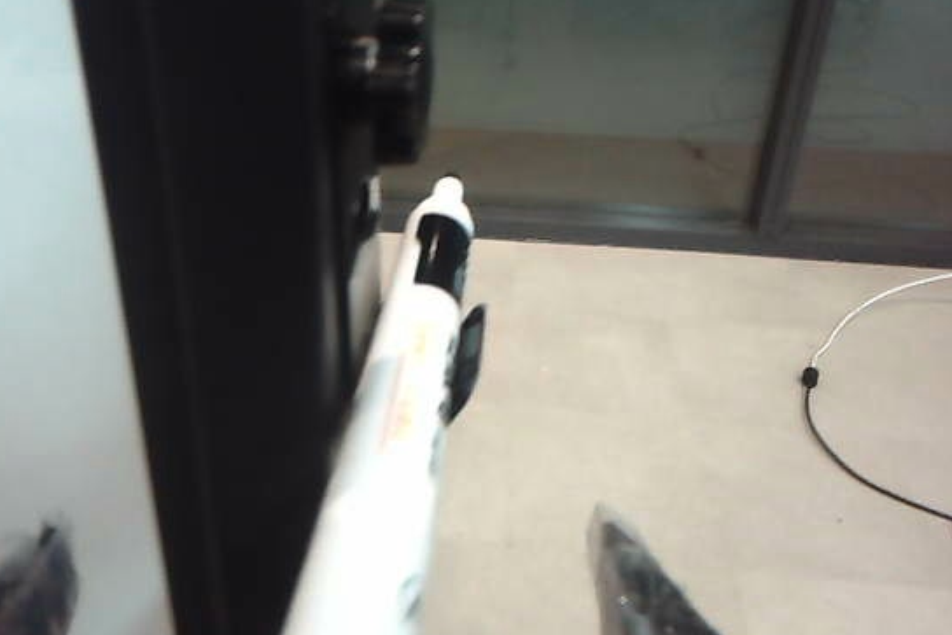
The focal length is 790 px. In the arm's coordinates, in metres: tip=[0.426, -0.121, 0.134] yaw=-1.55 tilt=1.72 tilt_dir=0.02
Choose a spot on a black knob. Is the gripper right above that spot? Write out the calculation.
Black knob: pixel (391, 74)
Going straight down, the gripper lands at: (332, 538)
Error right in the image ~ 0.005 m
Error up in the image ~ 0.020 m
Image right, in the arm's axes = (cos(yaw), sin(yaw)) = (cos(-1.55), sin(-1.55)) = (0.021, -1.000)
Image up, in the arm's axes = (-sin(yaw), cos(yaw)) = (1.000, 0.021)
Move = error right * image right + error up * image up = 0.005 * (0.021, -1.000) + 0.020 * (1.000, 0.021) = (0.020, -0.005) m
Goal = tip + move = (0.426, -0.121) + (0.020, -0.005) = (0.446, -0.126) m
Length of the move = sqrt(0.020**2 + (-0.005)**2) = 0.021 m
Lined up (within 0.02 m)? 0.021 >= 0.02, so no
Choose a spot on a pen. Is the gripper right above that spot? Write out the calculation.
Pen: pixel (394, 462)
Going straight down, the gripper lands at: (332, 538)
Error right in the image ~ 0.007 m
Error up in the image ~ 0.008 m
Image right, in the arm's axes = (cos(yaw), sin(yaw)) = (cos(-1.55), sin(-1.55)) = (0.021, -1.000)
Image up, in the arm's axes = (-sin(yaw), cos(yaw)) = (1.000, 0.021)
Move = error right * image right + error up * image up = 0.007 * (0.021, -1.000) + 0.008 * (1.000, 0.021) = (0.008, -0.007) m
Goal = tip + move = (0.426, -0.121) + (0.008, -0.007) = (0.434, -0.128) m
Length of the move = sqrt(0.008**2 + (-0.007)**2) = 0.011 m
Lined up (within 0.02 m)? 0.011 < 0.02, so yes
